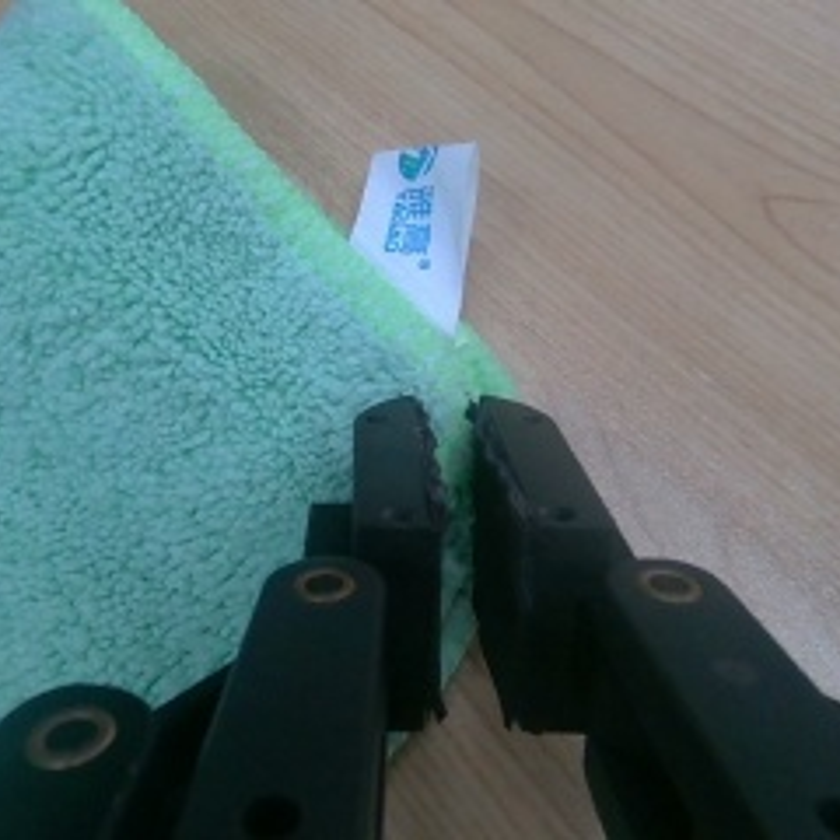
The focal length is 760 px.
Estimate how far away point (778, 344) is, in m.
0.117
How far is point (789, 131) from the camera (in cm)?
13.0
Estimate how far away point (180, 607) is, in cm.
9.0
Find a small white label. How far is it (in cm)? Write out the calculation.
Location: (418, 229)
Opposite edges: (355, 224), (470, 239)
Size in the image = √((470 − 355)² + (239 − 224)²) = 116 px
True size ≈ 1.7 cm
Depth = focal length × true size ÷ size in the image = 760 × 1.7 ÷ 116 = 11.1 cm
